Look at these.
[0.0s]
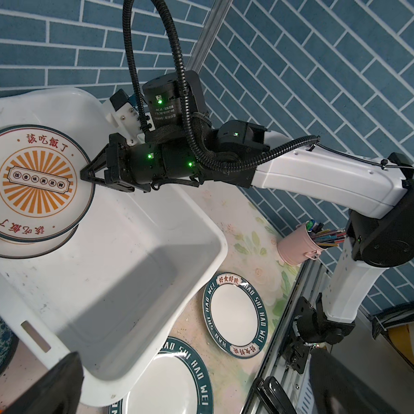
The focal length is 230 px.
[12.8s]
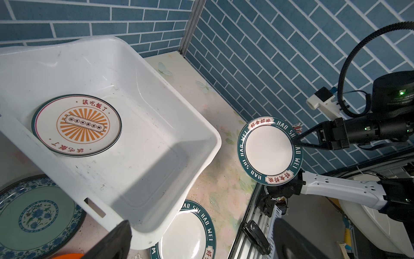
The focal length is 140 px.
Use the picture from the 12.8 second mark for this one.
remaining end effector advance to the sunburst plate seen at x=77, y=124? Close to 29.4 cm.
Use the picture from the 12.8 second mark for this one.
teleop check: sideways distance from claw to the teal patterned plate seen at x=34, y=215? 32.5 cm to the left, more or less.
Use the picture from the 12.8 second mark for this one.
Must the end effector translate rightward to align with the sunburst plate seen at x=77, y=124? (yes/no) no
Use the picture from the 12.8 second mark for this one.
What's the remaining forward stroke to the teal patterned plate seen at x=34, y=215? Something like 13.5 cm.
